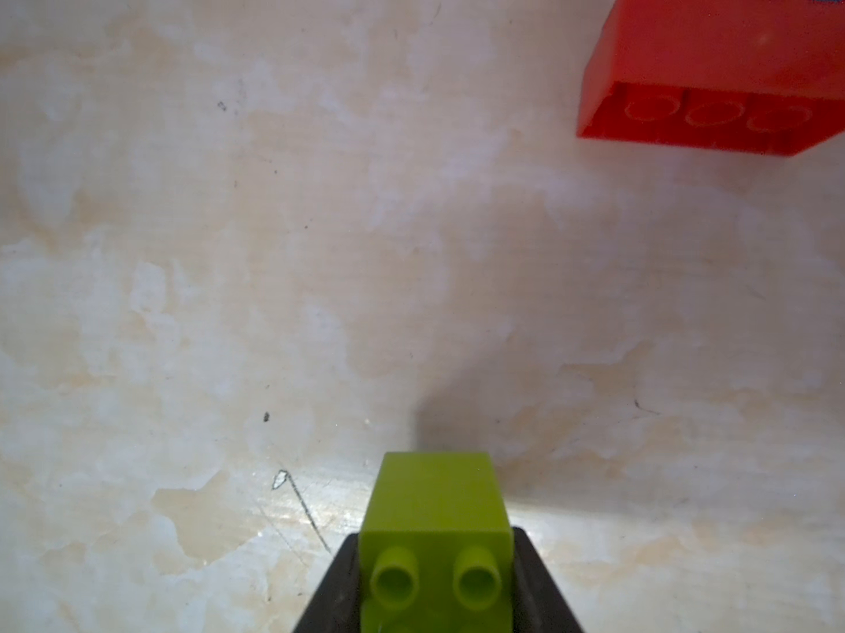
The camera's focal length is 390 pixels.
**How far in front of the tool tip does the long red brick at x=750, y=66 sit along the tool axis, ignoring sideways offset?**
1.8 inches

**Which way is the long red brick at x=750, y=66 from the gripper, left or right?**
right

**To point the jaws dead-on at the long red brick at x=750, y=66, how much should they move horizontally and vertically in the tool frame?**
right by 2.9 inches / up by 3.9 inches

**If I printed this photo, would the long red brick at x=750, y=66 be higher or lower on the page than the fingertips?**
higher

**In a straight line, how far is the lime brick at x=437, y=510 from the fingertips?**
0.6 inches

